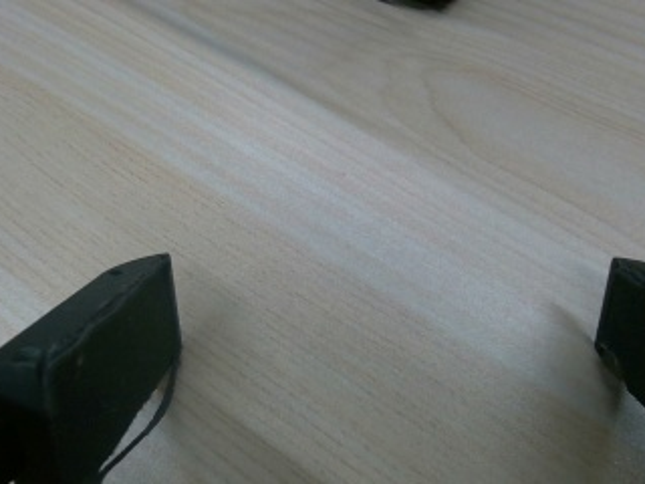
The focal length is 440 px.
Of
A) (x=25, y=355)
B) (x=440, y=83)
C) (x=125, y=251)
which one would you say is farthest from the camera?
(x=440, y=83)

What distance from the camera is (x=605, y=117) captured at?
124mm

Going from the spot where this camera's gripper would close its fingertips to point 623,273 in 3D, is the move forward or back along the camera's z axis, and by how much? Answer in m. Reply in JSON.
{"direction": "back", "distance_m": 0.038}

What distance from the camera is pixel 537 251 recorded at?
10.6 centimetres

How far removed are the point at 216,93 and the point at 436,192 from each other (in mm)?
73

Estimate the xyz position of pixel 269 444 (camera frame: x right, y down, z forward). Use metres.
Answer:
(-0.011, 0.041, 0.090)

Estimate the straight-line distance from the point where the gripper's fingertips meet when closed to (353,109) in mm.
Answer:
49

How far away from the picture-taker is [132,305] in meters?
0.068

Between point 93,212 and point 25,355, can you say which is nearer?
point 25,355

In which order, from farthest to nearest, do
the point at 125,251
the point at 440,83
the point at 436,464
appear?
the point at 440,83
the point at 125,251
the point at 436,464

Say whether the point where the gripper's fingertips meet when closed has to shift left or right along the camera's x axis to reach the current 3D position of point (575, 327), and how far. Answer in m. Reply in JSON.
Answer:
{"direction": "right", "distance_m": 0.042}

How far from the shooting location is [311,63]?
5.46 inches

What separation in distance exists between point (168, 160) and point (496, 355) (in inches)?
3.89

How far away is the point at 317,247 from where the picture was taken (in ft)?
0.359

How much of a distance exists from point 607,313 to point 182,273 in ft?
0.304

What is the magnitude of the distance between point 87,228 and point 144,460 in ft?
0.193

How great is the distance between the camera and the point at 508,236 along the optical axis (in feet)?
0.354

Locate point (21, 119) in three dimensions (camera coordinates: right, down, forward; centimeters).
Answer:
(-8.8, -3.6, 13.3)

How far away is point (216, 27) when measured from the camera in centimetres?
14.8

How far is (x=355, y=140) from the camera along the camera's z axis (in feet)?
0.407

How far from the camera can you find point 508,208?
0.112m

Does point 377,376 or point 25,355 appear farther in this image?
point 377,376

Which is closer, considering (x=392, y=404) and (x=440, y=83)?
(x=392, y=404)

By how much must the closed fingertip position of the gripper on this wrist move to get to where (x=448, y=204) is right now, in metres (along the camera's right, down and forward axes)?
(0.018, -0.016, 0.002)

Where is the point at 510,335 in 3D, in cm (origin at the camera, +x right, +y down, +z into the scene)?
(4.3, 2.1, 9.7)

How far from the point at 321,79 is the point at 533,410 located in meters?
0.107

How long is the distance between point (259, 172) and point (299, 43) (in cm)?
5.2
